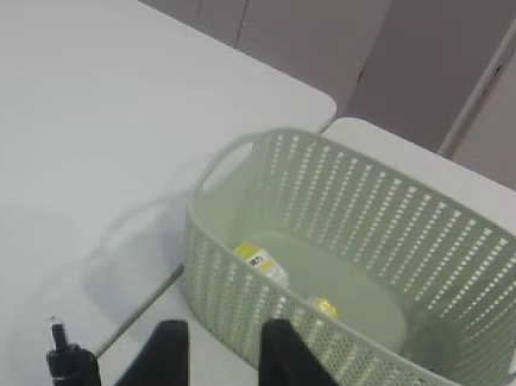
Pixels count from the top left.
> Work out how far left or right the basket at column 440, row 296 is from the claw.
With respect to the gripper tips, the lateral displacement of the basket at column 440, row 296 is 162 millimetres to the right.
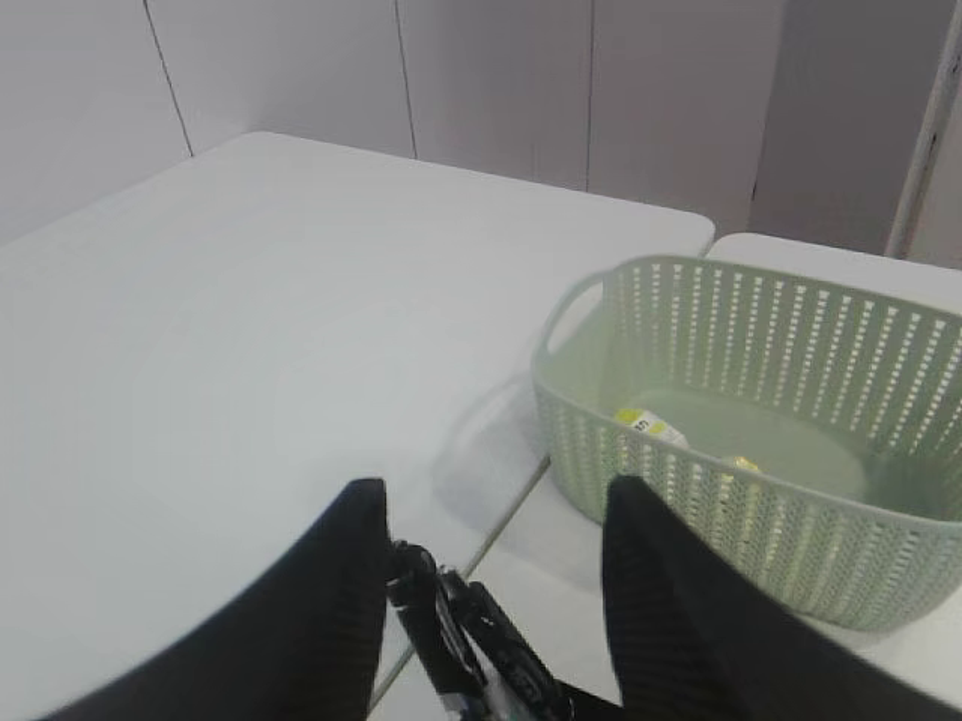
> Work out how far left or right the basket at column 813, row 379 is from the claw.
With respect to the gripper tips, the lateral displacement of the basket at column 813, row 379 is 187 millimetres to the right.
